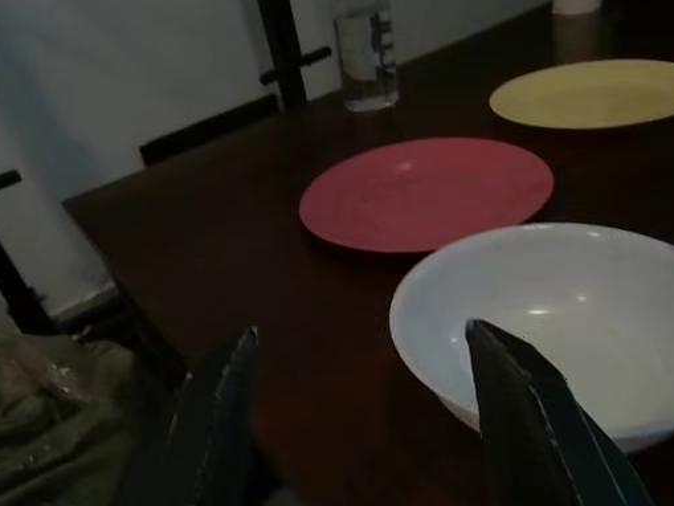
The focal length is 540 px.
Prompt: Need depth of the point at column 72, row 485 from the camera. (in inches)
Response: Estimated at 26.1 in.

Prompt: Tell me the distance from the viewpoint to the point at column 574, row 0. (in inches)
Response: 36.9 in from the camera.

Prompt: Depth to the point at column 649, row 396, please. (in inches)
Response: The depth is 9.8 in.

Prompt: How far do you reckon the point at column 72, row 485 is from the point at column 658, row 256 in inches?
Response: Straight line: 27.2 in.

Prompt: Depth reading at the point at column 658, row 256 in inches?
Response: Maybe 11.0 in.

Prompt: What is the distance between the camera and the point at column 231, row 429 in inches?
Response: 3.2 in, roughly.

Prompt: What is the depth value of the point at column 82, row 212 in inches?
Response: About 23.8 in from the camera.

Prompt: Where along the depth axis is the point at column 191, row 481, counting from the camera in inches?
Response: Estimated at 2.6 in.

